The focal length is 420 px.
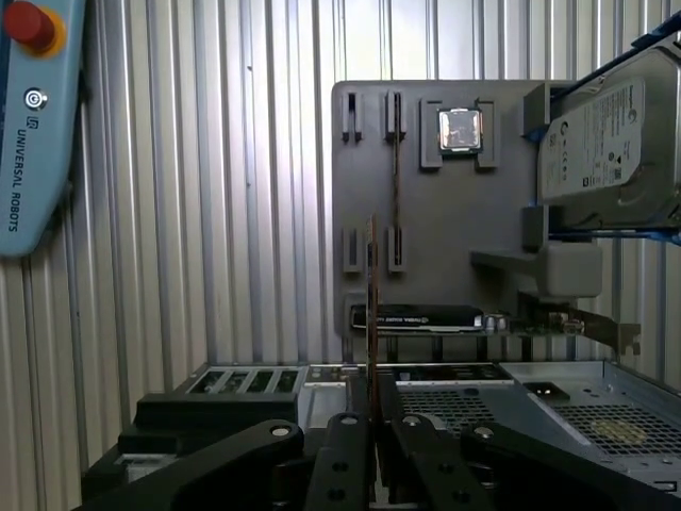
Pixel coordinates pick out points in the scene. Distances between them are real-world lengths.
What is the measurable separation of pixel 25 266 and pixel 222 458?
37.0cm

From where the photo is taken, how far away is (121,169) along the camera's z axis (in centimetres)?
35.4

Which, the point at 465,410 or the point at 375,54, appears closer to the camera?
the point at 465,410

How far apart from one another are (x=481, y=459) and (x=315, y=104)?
12.23 inches

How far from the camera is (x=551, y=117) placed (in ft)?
1.062

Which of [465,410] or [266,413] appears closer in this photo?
[266,413]

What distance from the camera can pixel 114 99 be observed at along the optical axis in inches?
13.85

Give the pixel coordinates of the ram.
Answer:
(372, 319)

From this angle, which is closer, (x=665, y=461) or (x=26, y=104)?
(x=665, y=461)

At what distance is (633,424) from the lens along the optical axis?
10.69 inches

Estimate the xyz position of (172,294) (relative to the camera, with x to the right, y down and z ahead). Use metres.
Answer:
(-0.144, 0.029, 0.359)

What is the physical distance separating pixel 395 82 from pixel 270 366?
0.260 meters

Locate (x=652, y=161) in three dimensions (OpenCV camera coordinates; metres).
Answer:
(0.169, -0.054, 0.226)

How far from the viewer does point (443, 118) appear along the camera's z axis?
0.338 metres

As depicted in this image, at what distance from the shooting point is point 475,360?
1.203ft

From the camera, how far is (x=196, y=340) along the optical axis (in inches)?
14.21

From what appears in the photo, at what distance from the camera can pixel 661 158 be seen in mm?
220

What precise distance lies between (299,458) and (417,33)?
351mm
